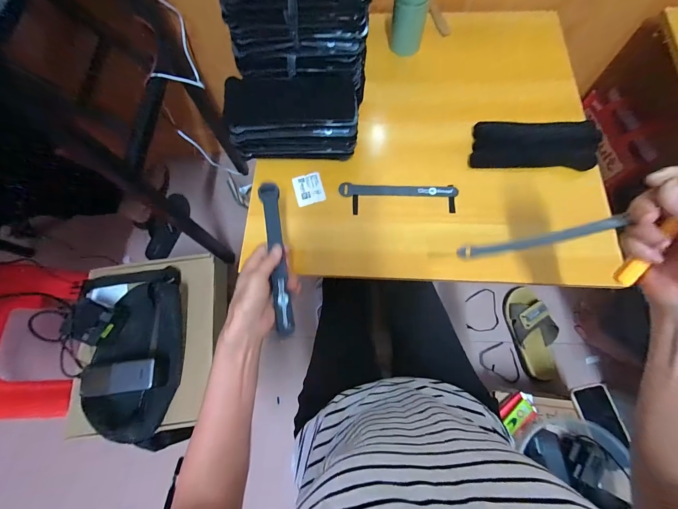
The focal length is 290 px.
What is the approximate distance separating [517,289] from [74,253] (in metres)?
1.333

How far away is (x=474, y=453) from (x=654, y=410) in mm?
180

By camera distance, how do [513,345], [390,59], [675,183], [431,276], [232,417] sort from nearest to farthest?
[675,183] → [232,417] → [431,276] → [390,59] → [513,345]

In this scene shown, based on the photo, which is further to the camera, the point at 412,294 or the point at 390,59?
the point at 390,59

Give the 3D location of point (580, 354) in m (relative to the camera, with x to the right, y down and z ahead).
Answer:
(0.725, 0.300, 0.869)

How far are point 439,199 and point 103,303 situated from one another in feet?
2.212

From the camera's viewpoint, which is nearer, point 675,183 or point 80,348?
point 675,183

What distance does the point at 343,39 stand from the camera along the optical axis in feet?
1.463

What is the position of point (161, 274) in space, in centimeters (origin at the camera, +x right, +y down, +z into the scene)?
(-37.5, 4.2, 61.2)

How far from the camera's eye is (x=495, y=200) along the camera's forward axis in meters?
0.473

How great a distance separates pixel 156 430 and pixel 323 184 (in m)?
0.526

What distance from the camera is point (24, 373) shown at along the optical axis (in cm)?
91.5

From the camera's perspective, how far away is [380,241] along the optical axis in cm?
48.0

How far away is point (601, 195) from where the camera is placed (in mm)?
485

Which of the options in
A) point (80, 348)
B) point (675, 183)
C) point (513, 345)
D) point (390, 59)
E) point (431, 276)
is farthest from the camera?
point (513, 345)

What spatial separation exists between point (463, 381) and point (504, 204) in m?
0.313

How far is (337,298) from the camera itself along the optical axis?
0.578 m

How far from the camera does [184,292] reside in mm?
609

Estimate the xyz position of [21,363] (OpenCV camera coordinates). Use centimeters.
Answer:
(-99.8, 34.2, 91.1)

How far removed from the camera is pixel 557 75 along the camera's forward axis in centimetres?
56.8

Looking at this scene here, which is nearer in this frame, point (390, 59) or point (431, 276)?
point (431, 276)

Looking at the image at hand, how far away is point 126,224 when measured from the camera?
1016 mm

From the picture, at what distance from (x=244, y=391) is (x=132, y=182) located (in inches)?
39.90
